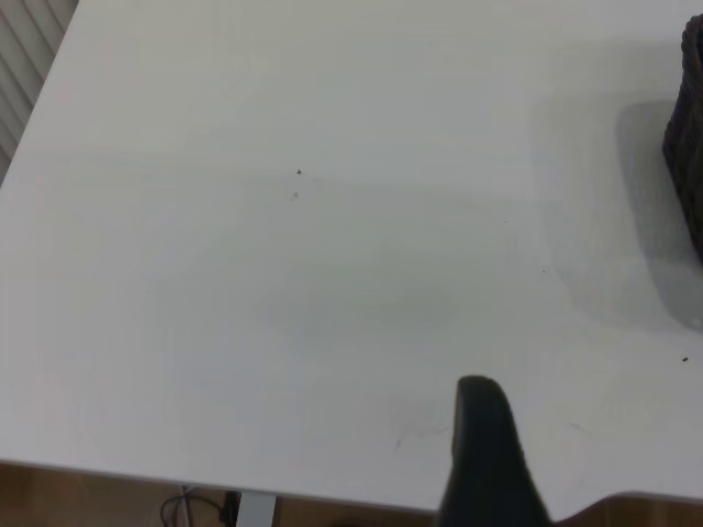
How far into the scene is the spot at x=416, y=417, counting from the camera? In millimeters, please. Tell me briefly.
Looks like 423 millimetres.
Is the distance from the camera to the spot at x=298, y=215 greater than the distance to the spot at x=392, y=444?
yes
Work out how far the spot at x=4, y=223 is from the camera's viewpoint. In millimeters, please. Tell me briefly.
482 millimetres, roughly.
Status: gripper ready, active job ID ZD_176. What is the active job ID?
ZD_176
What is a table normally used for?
Holding things or working on
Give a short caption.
A mostly bare white tabletop with a few dark specks and a dark textured object at the right edge.
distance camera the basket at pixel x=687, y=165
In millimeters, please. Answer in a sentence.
I'd say 473 millimetres.
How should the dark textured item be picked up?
Gently grip its upper rim
